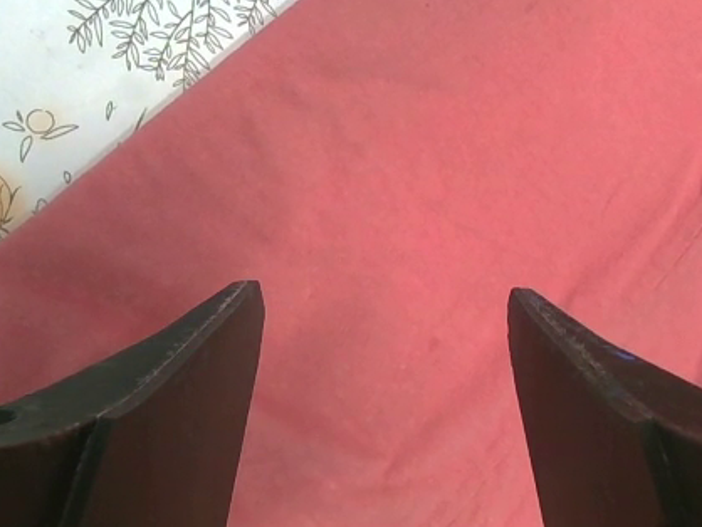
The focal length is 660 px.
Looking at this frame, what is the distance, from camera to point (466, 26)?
0.239 metres

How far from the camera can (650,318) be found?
0.960 feet

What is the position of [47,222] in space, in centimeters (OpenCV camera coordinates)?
(-9.3, -1.3, 20.6)

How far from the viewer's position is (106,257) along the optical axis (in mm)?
213

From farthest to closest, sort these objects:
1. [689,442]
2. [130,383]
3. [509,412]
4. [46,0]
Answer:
[509,412], [46,0], [130,383], [689,442]

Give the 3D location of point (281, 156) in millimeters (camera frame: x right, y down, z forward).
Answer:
(-24, -37, 225)

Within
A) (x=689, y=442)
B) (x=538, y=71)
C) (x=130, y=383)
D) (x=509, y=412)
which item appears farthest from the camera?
(x=509, y=412)

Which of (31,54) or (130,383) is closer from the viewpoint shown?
(130,383)

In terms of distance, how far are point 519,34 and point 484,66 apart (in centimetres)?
2.0

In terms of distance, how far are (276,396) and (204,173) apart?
0.275 feet

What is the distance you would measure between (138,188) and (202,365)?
120 millimetres

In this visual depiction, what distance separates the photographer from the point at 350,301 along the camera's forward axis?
0.245 m

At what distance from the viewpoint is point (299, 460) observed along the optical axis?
0.249 m

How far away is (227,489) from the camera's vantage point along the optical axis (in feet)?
0.421

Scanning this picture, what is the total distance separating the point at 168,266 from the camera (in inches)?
8.70

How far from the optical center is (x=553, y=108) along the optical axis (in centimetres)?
25.6

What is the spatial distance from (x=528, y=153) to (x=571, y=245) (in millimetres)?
45

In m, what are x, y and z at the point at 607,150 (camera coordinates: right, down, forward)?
(0.107, -0.047, 0.267)

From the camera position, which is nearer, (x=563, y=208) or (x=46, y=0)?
(x=46, y=0)

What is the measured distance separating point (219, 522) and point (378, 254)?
5.35 inches

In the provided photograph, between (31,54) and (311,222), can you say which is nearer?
(31,54)

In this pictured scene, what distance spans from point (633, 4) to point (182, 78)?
0.601 feet

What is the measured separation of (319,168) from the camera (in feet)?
0.757
